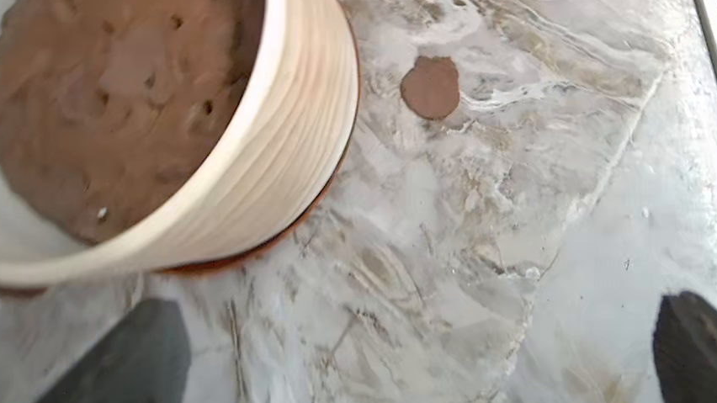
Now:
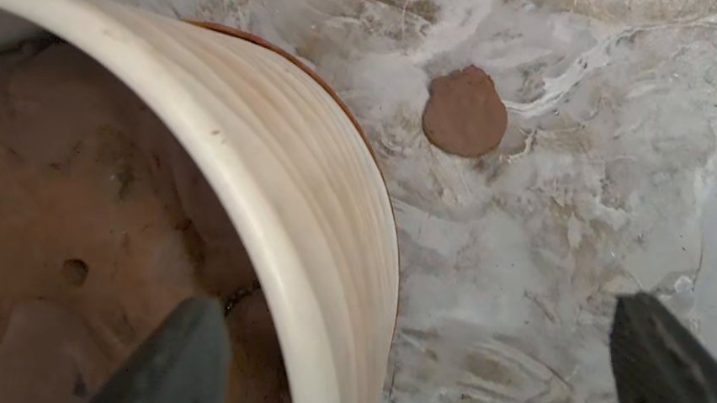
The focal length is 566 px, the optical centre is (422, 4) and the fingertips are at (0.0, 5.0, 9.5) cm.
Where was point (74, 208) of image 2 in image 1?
out of view
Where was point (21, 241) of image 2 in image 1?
out of view
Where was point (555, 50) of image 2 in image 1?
[508, 74]
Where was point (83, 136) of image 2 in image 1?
out of view
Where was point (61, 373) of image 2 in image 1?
[145, 68]
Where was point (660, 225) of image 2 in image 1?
[533, 224]
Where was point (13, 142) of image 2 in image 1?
out of view
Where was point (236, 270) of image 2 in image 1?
[250, 57]
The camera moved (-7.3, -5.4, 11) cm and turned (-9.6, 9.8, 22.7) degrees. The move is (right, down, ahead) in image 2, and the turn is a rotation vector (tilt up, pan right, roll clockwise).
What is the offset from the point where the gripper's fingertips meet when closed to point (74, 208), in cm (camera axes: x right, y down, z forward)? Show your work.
Match in image 1: out of view, so can't triangulate
Depth by eye ≈ 17.3 cm
Right of the camera ≈ -10.6 cm
Down from the camera ≈ 5.8 cm
Offset = (right, down, depth) − fingertips = (-10.6, 5.8, 17.3) − (0.0, 5.0, 9.5) = (-10.6, 0.8, 7.8) cm
Is that point where the fingertips would close? no
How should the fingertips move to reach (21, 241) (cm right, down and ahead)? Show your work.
Match in image 1: out of view, so can't triangulate
Depth by eye ≈ 17.2 cm
Right of the camera ≈ -12.2 cm
Down from the camera ≈ 6.7 cm
Offset = (right, down, depth) − fingertips = (-12.2, 6.7, 17.2) − (0.0, 5.0, 9.5) = (-12.2, 1.7, 7.7) cm
Is that point where the fingertips would close? no
